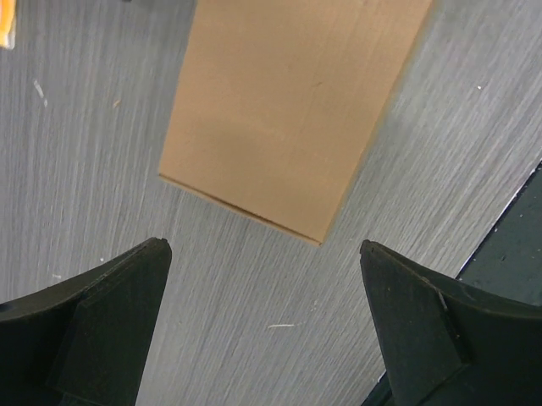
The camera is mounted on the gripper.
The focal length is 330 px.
Q: Give me the range from the camera to point 258,178.
A: 0.227 m
Q: Checking: how far is point 107,247 from point 268,303?
A: 0.165 m
Q: Is it point 25,263 or point 269,141 that's closer to the camera?
A: Point 269,141
Q: Taking point 376,225 as the reference, how far behind it is point 268,303 in depth?
A: 0.045 m
Q: What's the length of the vector from point 25,263 to point 371,58?
A: 0.390 m
Q: Which is the far one, point 371,58 or point 107,247?
A: Point 107,247
Q: What distance separates point 258,178 from point 376,225?
A: 0.098 m
